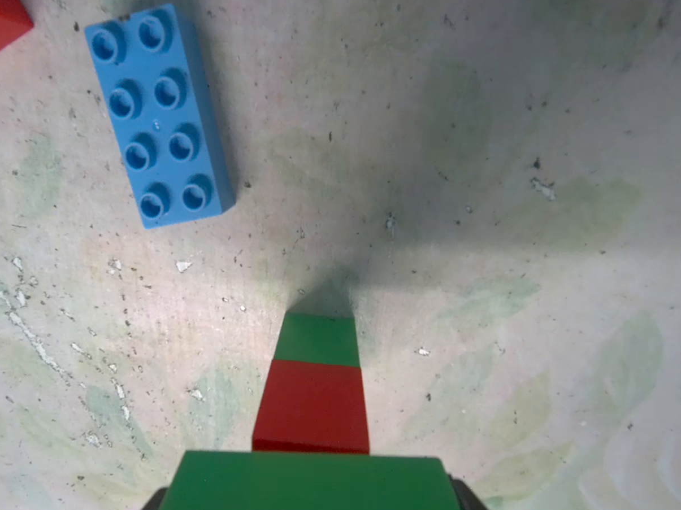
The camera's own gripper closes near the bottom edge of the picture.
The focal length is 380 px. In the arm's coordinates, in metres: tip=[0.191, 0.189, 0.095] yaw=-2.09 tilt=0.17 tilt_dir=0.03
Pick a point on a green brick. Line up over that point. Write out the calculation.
Green brick: pixel (312, 495)
Where the gripper would land: (302, 497)
Error right in the picture ~ 0.003 m
Error up in the picture ~ 0.015 m
Picture right, in the arm's axes = (cos(yaw), sin(yaw)) = (cos(-2.09), sin(-2.09)) = (-0.496, -0.868)
Picture up, in the arm's axes = (-sin(yaw), cos(yaw)) = (0.868, -0.496)
Move = error right * picture right + error up * picture up = 0.003 * (-0.496, -0.868) + 0.015 * (0.868, -0.496) = (0.012, -0.010) m
Target = tip + move = (0.191, 0.189) + (0.012, -0.010) = (0.203, 0.179) m
Length of the move = sqrt(0.012**2 + (-0.010)**2) = 0.016 m
Already lined up (within 0.02 m)? 0.016 < 0.02, so yes
